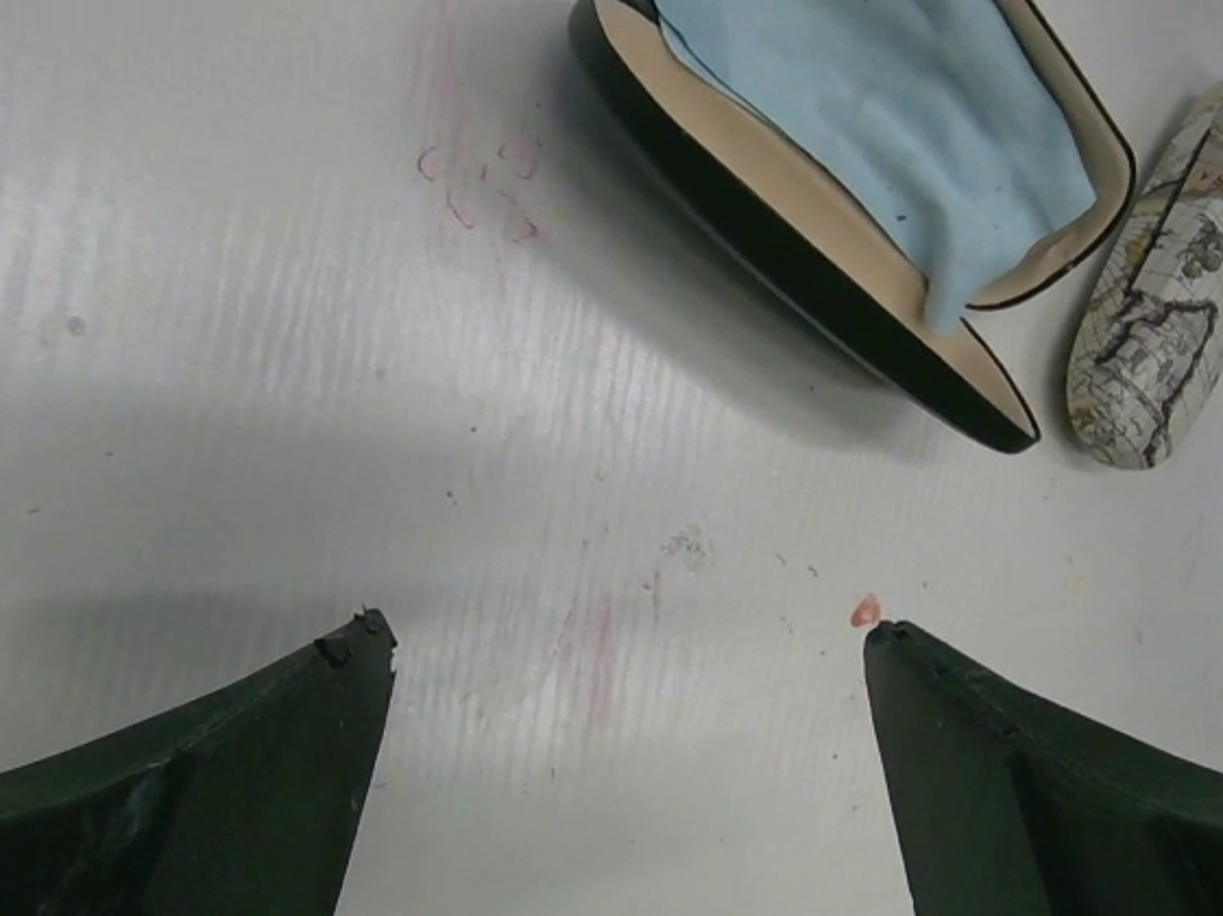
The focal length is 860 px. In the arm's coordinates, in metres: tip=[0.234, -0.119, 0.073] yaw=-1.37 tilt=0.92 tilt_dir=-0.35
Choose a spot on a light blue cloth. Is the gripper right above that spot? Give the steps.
Light blue cloth: at (916, 99)
Going straight down, the gripper lands at: (496, 587)
Gap right in the image: about 0.112 m
Gap up in the image: about 0.122 m
Image right, in the arm's axes = (cos(yaw), sin(yaw)) = (cos(-1.37), sin(-1.37)) = (0.199, -0.980)
Image up, in the arm's axes = (-sin(yaw), cos(yaw)) = (0.980, 0.199)
Move = gap right * image right + gap up * image up = 0.112 * (0.199, -0.980) + 0.122 * (0.980, 0.199) = (0.142, -0.085) m
Target = tip + move = (0.234, -0.119) + (0.142, -0.085) = (0.376, -0.204) m
Length of the move = sqrt(0.142^2 + (-0.085)^2) = 0.165 m
Lined up (within 0.02 m)? 0.165 >= 0.02, so no
